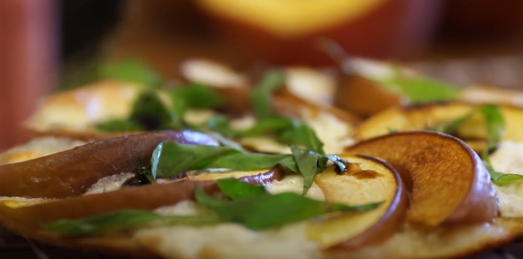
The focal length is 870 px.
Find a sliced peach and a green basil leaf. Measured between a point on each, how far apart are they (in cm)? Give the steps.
Sliced peach: at (437, 176), depth ~ 29.4 cm
Green basil leaf: at (272, 209), depth ~ 27.3 cm
Gap in the image plane ~ 5.7 cm
Depth gap = 29.4 - 27.3 = 2.1 cm
Straight-line distance = sqrt(gap in the image plane**2 + depth gap**2) = sqrt(5.7**2 + 2.1**2) = 6.1 cm
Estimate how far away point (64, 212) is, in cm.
27.9
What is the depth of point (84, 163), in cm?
29.9
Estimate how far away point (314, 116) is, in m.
0.430
